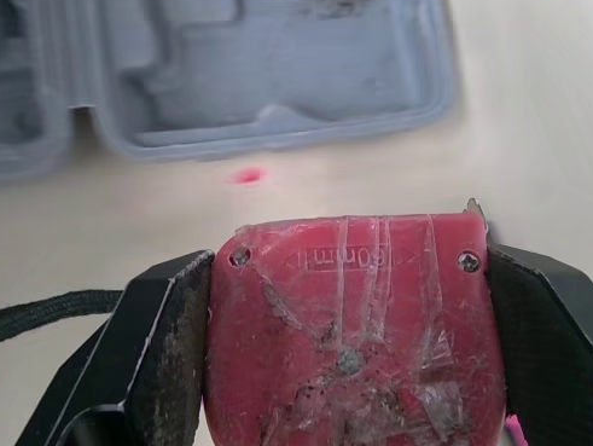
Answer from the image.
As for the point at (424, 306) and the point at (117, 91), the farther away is the point at (117, 91).
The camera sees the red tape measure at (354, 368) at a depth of 3.3 in.
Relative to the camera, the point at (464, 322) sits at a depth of 3.4 in.
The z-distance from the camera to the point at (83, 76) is 6.1 in.
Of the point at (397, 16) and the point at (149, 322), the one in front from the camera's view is the point at (149, 322).
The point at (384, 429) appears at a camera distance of 3.1 in.
